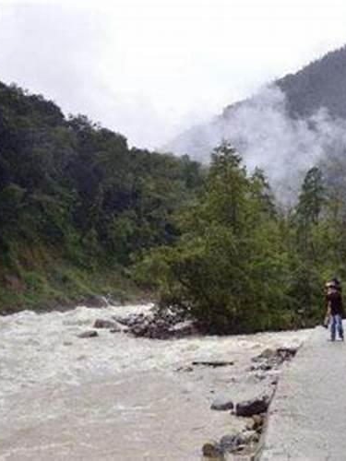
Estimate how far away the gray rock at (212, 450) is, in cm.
1232.0
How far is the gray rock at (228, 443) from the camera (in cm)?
1257.8
